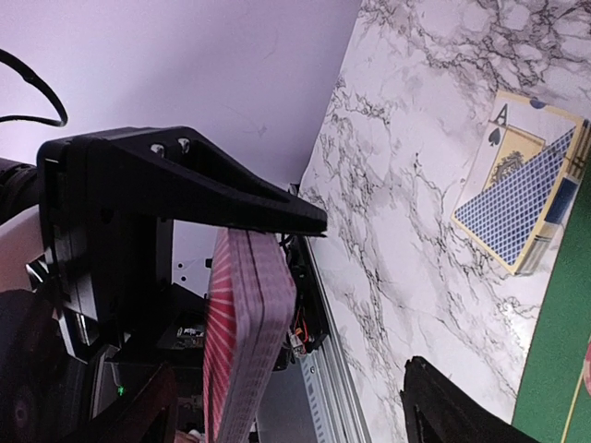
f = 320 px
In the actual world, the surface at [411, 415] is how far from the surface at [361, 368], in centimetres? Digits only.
24

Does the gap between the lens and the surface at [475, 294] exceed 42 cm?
Nope

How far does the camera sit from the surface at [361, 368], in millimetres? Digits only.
303

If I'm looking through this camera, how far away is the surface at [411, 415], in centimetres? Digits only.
8

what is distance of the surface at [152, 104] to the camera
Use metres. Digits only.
0.48

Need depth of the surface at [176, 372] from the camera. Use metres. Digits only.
0.12

